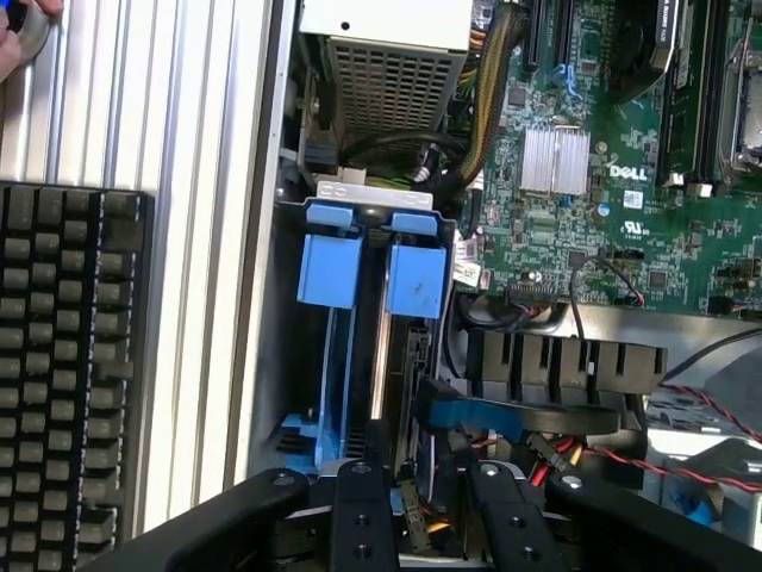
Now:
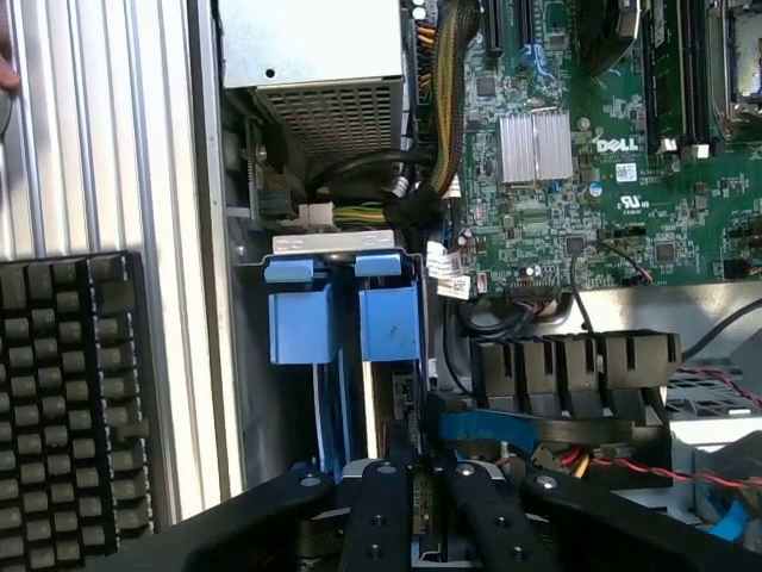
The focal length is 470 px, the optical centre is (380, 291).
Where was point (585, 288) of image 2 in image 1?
[579, 301]
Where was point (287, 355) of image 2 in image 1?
[313, 295]
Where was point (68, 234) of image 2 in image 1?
[83, 167]
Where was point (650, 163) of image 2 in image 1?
[656, 195]
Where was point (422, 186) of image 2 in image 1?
[450, 172]
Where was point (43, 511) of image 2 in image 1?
[9, 439]
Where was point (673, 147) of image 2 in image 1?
[680, 181]
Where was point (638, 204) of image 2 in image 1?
[640, 231]
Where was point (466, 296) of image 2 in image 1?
[474, 284]
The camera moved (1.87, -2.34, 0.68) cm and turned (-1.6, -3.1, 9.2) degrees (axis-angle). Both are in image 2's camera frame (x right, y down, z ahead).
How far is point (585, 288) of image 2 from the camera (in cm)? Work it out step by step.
In image 1: (579, 301)
Lens distortion: small
With the camera's turn undone = (579, 301) rotated by (1.6, 3.1, -9.2) degrees = (608, 253)
Disparity in y = 253 − 288 = -35 px
Pixels from centre = 253 − 291 = -38 px
Depth = (focal length × move down − pixels from centre × move ahead) / disparity = (470 × (-2.34) − (-38) × 0.68) / (-35) = (-1099.8 − (-25.84)) / (-35) = -1073.96 / (-35) = 30.7 cm
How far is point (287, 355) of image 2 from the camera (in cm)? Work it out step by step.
In image 1: (313, 295)
Lens distortion: small
With the camera's turn undone = (313, 295) rotated by (1.6, 3.1, -9.2) degrees = (339, 291)
Disparity in y = 291 − 355 = -64 px
Pixels from centre = 291 − 291 = 0 px
Depth = (focal length × move down − pixels from centre × move ahead) / disparity = (470 × (-2.34) − 0 × 0.68) / (-64) = (-1099.8 − 0) / (-64) = -1099.8 / (-64) = 17.2 cm
